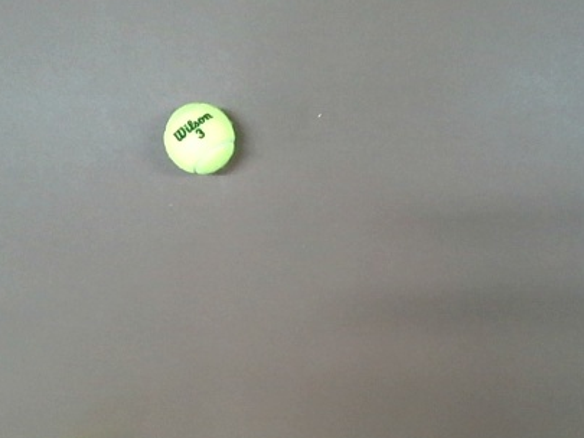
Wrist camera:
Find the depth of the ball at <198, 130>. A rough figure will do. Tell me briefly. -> Roughly 525 mm.
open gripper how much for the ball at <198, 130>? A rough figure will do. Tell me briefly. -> 66 mm
